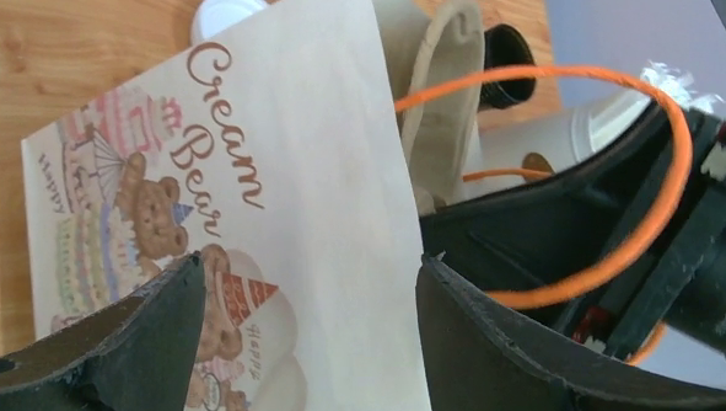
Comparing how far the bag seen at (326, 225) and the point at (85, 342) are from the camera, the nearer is the point at (85, 342).
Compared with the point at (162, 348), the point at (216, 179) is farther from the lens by 0.148 m.
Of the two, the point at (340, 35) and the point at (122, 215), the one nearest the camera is the point at (340, 35).
